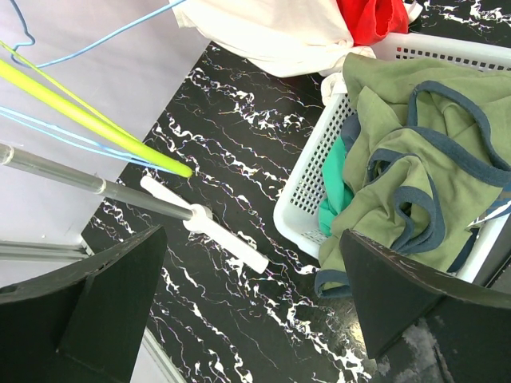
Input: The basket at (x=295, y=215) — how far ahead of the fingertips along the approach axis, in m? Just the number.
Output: 0.216
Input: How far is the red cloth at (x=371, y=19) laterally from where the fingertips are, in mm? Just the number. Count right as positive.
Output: +148
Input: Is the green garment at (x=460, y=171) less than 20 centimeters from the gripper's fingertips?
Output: no
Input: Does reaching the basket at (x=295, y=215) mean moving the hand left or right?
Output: right
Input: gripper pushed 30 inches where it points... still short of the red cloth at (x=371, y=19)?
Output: no
